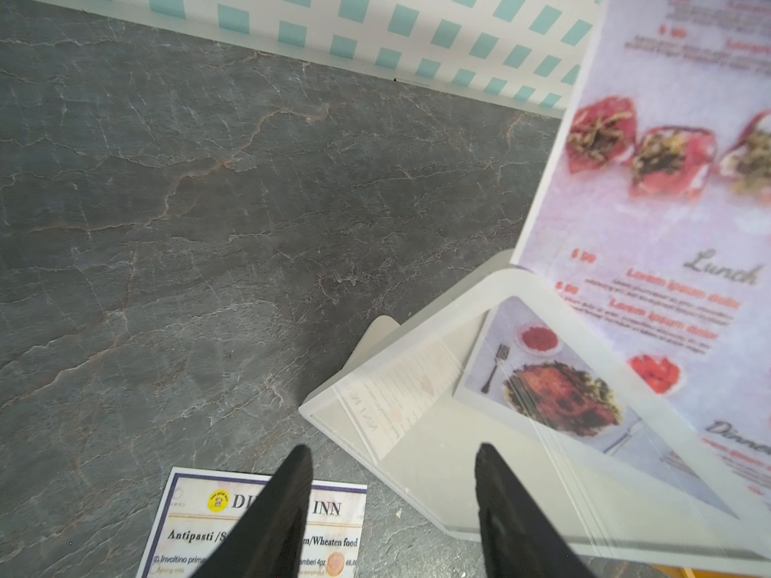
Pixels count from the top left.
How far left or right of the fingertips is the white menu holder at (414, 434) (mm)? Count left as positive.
-14

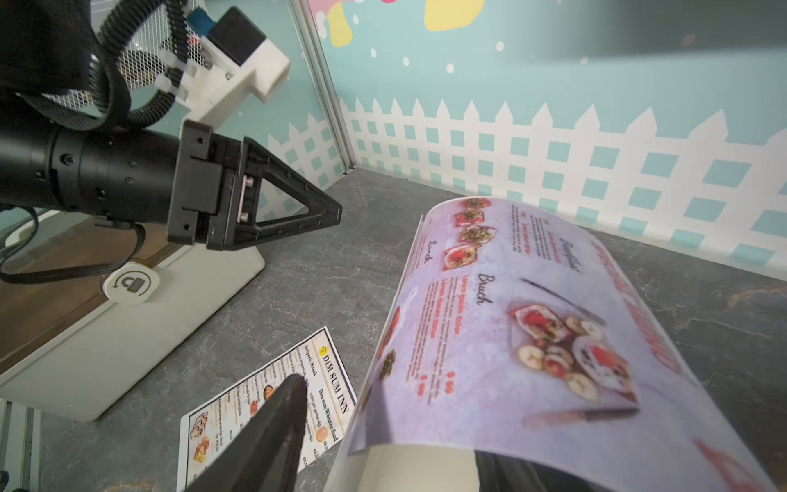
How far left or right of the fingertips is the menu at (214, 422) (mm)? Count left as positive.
219

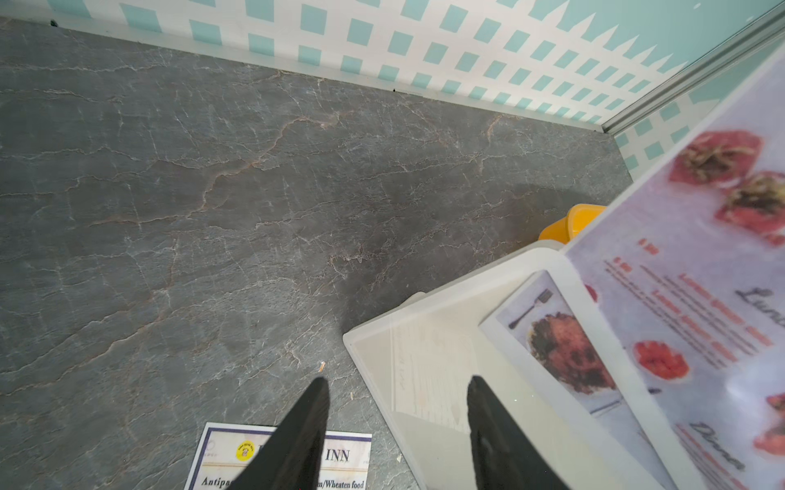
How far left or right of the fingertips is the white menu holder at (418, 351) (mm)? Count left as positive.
-17

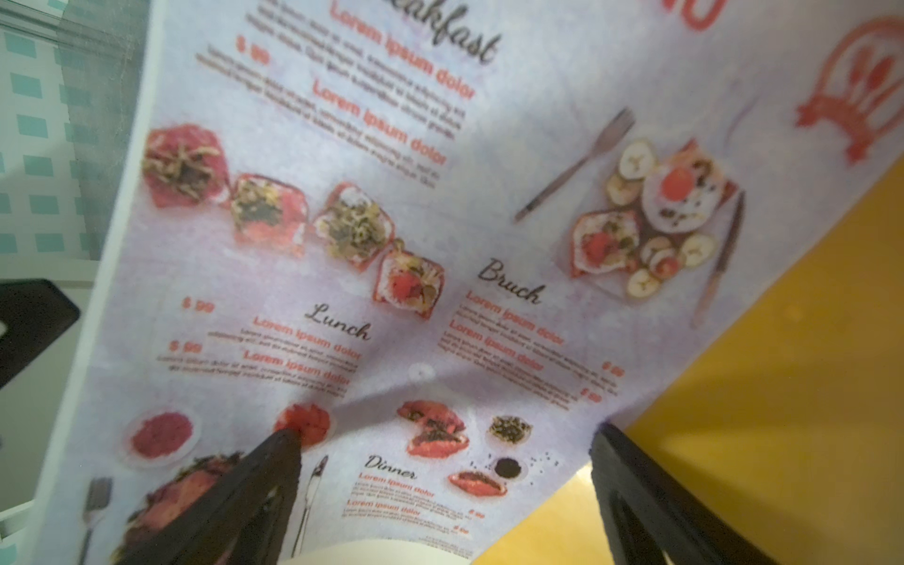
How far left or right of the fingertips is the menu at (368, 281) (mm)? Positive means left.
21

